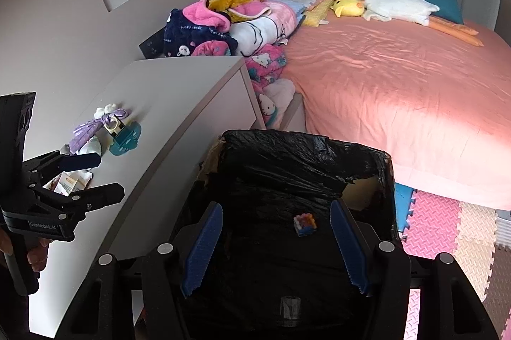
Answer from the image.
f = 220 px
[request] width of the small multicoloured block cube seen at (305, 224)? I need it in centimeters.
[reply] About 4.7 centimeters across.
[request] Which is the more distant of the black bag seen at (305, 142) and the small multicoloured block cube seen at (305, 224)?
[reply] The small multicoloured block cube.
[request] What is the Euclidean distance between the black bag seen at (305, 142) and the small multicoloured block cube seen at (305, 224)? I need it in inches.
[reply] It comes to 7.4 inches.
